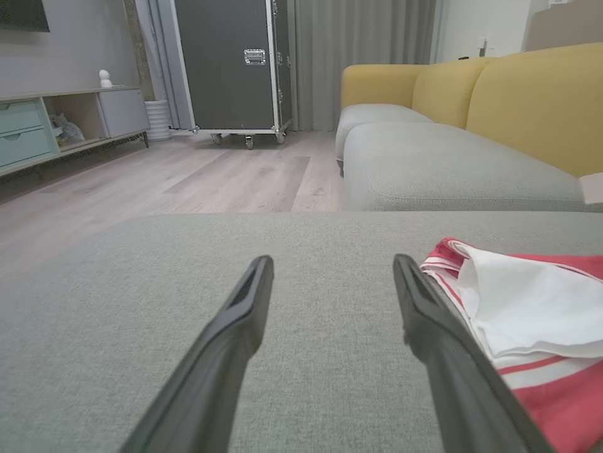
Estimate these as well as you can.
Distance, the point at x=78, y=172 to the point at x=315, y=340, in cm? I'd say 249.8 centimetres.
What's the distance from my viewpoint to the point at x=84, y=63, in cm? 254.3 centimetres from the camera.
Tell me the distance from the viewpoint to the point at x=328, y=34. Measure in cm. 322.7 centimetres or so.
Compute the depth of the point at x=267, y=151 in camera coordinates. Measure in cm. 258.2 centimetres or so.
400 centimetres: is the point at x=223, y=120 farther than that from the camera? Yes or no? no
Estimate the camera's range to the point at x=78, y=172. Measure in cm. It's about 217.0 centimetres away.
